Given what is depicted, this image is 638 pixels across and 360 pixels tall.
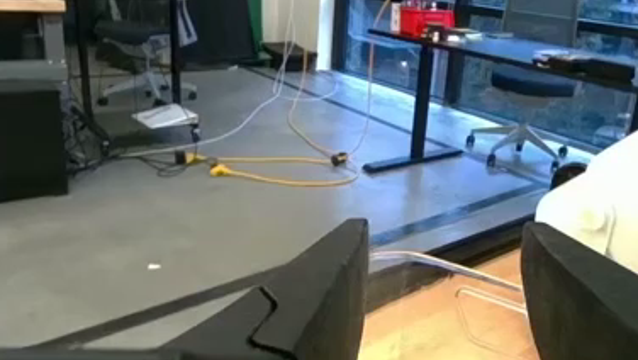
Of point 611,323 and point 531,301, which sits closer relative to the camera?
point 611,323

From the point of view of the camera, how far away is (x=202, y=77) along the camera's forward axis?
4.839 m

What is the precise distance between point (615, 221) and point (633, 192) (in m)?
0.023

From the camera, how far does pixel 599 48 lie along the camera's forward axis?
3.390m

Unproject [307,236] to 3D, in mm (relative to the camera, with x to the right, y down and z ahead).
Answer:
(-37, 234, 2334)

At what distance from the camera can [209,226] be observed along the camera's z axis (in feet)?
7.818

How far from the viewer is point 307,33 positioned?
5.114 metres

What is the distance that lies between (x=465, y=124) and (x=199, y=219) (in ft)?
7.580

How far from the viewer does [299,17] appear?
509.5 cm

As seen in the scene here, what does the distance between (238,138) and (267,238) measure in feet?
4.214

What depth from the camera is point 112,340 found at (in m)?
1.703

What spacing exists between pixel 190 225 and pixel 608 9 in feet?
9.428

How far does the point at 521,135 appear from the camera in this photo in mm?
3356

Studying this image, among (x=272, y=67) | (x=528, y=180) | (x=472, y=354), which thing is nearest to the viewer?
(x=472, y=354)

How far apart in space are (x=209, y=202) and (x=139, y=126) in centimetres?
88.7

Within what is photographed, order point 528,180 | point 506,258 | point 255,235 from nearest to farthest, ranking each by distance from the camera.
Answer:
point 506,258 < point 255,235 < point 528,180

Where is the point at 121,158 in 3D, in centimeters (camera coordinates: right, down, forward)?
(-102.5, -11.7, 304.5)

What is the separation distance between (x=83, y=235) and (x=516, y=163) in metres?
2.367

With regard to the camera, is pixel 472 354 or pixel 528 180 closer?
pixel 472 354

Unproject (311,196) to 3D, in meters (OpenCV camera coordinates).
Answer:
(-0.028, 0.076, 2.702)

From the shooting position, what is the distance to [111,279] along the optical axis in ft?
6.551

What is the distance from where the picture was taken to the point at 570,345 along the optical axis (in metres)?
0.079

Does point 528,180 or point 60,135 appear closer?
point 60,135
